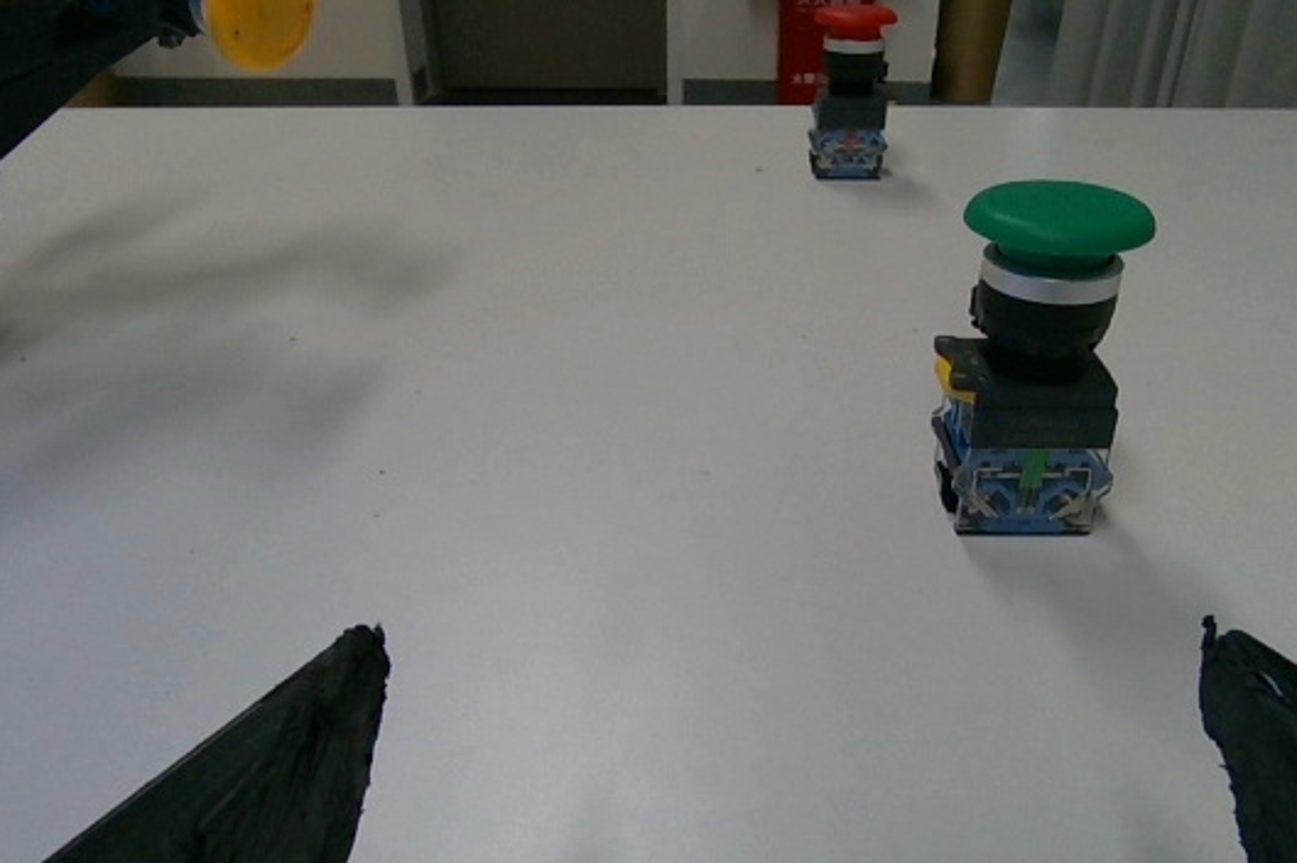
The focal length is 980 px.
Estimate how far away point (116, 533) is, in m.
0.24
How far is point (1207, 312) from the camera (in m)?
0.35
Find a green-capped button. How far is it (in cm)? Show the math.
Location: (1043, 224)
Endpoints: (969, 225), (1153, 225)
Span in the image = 1153 - 969 = 184 px
True span ≈ 3.8 cm
Distance = focal length · true span / span in the image = 980 · 3.8 / 184 = 20.2 cm
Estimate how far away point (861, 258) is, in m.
0.40
